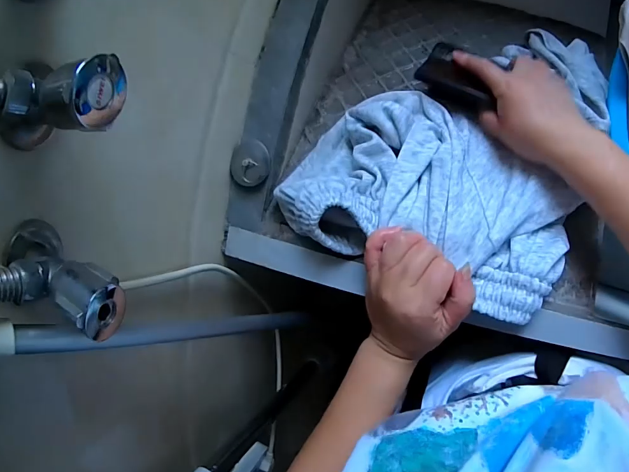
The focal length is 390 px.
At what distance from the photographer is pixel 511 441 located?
202 millimetres

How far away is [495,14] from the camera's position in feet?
1.42

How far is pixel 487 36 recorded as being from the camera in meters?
0.42

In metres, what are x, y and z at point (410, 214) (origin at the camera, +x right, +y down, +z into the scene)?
(0.080, -0.018, 0.323)

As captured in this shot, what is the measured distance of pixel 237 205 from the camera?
15.89 inches

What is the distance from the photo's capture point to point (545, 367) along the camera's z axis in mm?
289

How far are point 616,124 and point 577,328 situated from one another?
212 millimetres

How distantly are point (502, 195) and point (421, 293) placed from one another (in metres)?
0.13

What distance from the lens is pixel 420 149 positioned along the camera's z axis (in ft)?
1.10

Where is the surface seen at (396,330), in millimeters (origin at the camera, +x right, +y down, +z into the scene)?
(65, 76, 304)

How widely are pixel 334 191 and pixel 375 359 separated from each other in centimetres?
15.2

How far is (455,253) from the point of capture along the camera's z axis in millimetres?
314

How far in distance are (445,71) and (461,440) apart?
0.34 metres

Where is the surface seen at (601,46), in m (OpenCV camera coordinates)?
(0.382, -0.278, 0.392)

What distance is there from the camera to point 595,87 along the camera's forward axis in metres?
0.32

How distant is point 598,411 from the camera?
0.560 feet
